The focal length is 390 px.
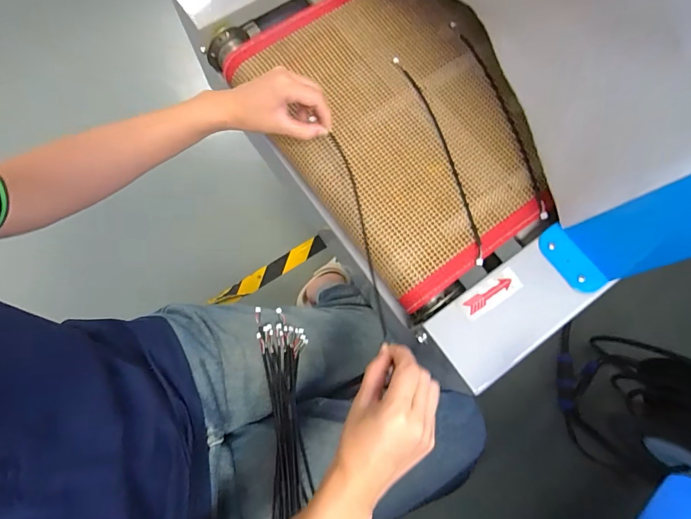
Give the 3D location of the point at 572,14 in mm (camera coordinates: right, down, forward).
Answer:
(201, -218, 346)

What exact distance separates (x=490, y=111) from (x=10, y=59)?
2071mm

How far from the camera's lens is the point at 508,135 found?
0.474 meters

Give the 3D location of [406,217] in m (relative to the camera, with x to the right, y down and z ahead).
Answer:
(0.070, -0.049, 0.445)

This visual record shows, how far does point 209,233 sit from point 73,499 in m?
0.971

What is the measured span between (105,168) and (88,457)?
255mm

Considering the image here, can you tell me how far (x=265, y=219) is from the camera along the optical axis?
1.168 meters

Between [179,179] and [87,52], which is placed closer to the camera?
[179,179]

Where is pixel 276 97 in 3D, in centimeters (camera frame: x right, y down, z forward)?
(-6.8, -15.9, 37.9)

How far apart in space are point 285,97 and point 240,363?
0.302 m

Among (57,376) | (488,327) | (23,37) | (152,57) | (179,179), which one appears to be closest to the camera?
(57,376)

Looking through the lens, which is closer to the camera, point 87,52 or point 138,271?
point 138,271

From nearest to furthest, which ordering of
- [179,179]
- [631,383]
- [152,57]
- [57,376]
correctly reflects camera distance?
[57,376], [631,383], [179,179], [152,57]

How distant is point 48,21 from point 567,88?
205.2 cm

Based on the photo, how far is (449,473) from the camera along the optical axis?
0.440m

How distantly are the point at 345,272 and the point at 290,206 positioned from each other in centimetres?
33.0

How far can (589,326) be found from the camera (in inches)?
39.59

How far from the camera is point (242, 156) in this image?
1.089 metres

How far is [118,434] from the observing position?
0.315m

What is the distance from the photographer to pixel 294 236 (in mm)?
1174

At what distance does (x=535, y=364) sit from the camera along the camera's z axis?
0.907 metres

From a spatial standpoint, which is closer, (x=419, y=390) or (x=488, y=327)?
(x=419, y=390)

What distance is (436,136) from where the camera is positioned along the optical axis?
0.469m
